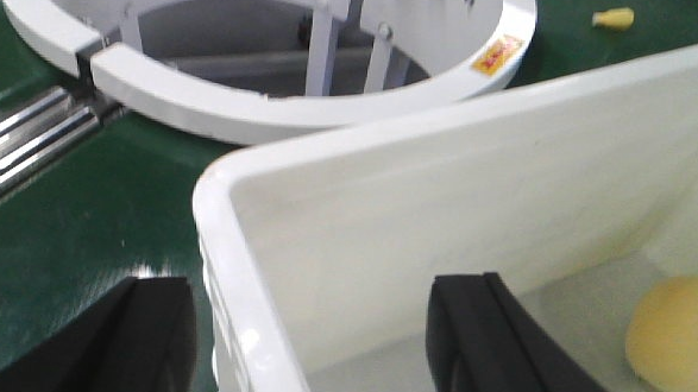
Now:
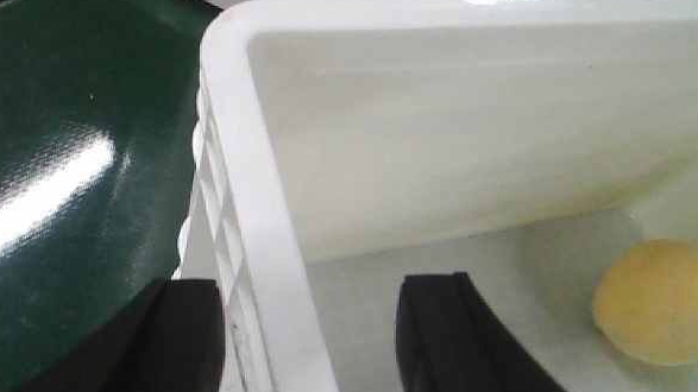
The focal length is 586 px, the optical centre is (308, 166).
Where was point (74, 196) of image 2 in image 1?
hidden
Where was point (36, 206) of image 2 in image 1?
hidden
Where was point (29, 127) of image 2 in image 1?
[71, 281]
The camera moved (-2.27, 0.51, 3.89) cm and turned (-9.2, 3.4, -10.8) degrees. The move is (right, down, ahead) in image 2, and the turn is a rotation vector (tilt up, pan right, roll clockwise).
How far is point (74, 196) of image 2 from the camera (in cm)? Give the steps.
Match in image 1: hidden, so can't triangulate
Estimated depth ≈ 38.6 cm
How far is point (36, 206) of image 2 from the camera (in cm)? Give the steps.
Match in image 1: hidden, so can't triangulate
Estimated depth ≈ 37.7 cm
